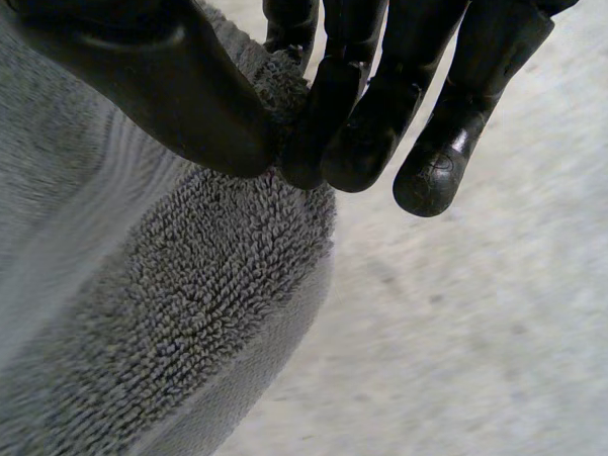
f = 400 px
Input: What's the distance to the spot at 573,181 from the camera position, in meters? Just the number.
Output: 0.562
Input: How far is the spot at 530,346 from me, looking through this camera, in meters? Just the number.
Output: 0.515
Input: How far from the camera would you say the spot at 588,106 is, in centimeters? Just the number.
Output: 58.2
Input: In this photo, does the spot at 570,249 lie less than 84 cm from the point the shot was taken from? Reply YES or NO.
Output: YES
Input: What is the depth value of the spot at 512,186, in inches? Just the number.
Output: 21.9
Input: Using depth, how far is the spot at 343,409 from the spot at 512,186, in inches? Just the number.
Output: 14.8
